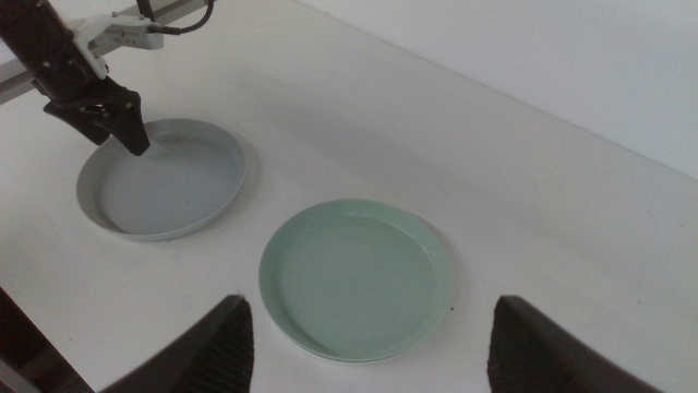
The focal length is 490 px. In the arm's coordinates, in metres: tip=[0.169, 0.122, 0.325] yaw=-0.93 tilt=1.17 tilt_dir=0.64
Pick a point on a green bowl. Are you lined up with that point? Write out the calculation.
Green bowl: at (354, 277)
Where the gripper would land, going straight down: below the image
Offset right in the image: about -0.001 m
Offset up in the image: about 0.239 m
Image right, in the arm's axes = (cos(yaw), sin(yaw)) = (cos(-0.93), sin(-0.93)) = (0.598, -0.802)
Image up, in the arm's axes = (-sin(yaw), cos(yaw)) = (0.802, 0.598)
Move = offset right * image right + offset up * image up = -0.001 * (0.598, -0.802) + 0.239 * (0.802, 0.598) = (0.191, 0.144) m
Goal = tip + move = (0.169, 0.122) + (0.191, 0.144) = (0.360, 0.266) m
Distance to move = sqrt(0.191^2 + 0.144^2) = 0.239 m
Lined up (within 0.02 m)? 0.239 >= 0.02, so no
